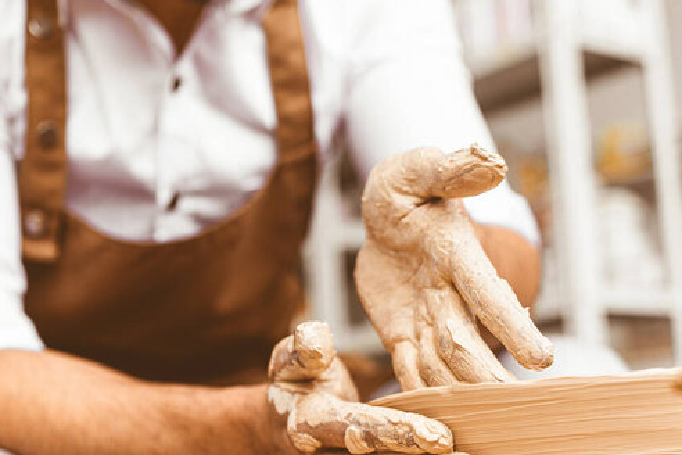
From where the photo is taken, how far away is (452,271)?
0.57 meters

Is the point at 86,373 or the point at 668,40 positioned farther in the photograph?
the point at 668,40

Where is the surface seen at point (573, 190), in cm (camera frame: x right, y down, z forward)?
(55, -9, 199)

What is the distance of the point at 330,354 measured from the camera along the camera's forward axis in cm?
55

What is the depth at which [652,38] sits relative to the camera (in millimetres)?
2175

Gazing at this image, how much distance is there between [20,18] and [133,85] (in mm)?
148

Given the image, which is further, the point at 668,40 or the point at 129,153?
the point at 668,40

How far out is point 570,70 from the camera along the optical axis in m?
2.06

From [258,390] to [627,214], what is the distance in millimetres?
1649

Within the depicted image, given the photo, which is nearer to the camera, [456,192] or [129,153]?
[456,192]

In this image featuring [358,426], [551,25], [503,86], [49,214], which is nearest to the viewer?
[358,426]

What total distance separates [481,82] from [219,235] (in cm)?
161

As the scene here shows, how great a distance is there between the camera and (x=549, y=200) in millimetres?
2186

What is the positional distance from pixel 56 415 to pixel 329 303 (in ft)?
6.42

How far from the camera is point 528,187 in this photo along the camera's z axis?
95.8 inches

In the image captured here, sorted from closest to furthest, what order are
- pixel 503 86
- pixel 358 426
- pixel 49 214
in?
pixel 358 426
pixel 49 214
pixel 503 86

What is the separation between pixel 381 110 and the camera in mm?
1040

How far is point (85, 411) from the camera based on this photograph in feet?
2.50

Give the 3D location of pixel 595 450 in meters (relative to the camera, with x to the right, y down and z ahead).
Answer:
(0.14, 0.13, 0.48)

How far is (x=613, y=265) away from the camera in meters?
2.09

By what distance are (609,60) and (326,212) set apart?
3.28 ft

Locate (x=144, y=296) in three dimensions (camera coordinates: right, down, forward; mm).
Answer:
(-250, 87, 1090)

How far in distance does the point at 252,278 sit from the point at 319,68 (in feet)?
0.95
